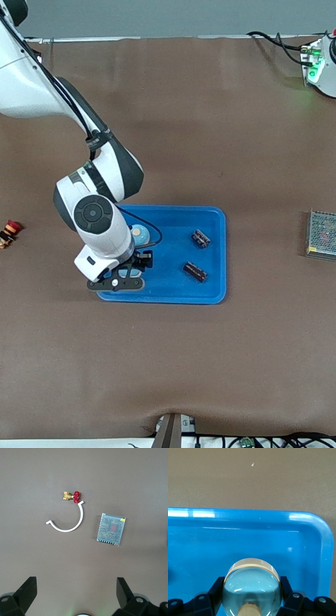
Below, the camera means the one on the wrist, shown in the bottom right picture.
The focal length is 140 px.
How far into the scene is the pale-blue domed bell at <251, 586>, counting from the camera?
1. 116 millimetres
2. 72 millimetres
1. 116 millimetres
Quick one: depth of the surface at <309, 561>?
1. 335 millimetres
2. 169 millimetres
2. 169 millimetres
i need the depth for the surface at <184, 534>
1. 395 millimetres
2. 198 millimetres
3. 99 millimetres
2. 198 millimetres
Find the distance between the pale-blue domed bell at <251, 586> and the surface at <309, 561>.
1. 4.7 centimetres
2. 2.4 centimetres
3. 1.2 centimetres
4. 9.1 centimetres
4. 9.1 centimetres
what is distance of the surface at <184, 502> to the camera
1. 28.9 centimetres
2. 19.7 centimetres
2. 19.7 centimetres
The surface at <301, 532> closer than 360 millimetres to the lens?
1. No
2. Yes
2. Yes
